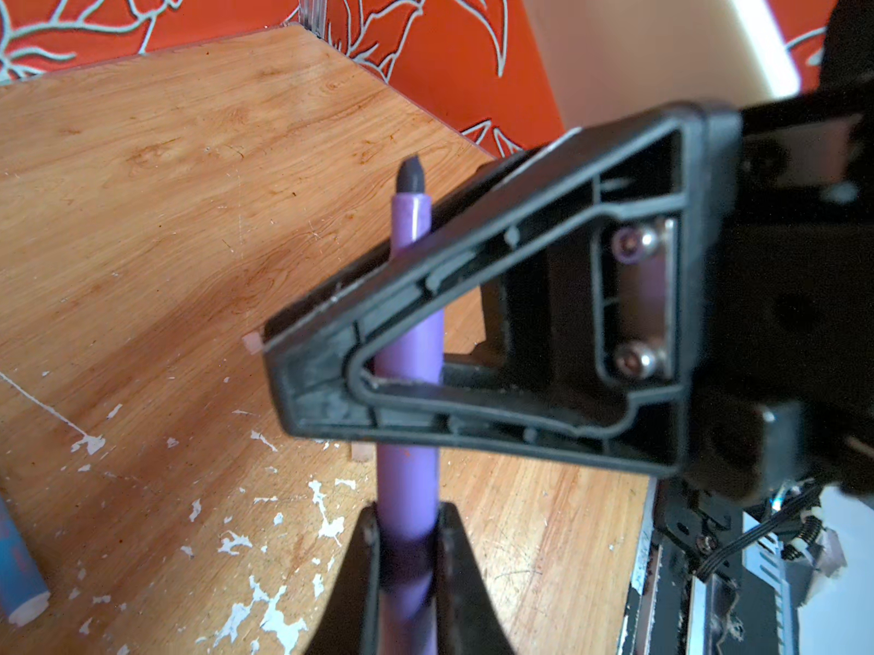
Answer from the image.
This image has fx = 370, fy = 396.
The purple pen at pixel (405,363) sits 4.6 centimeters from the gripper's fingertips.
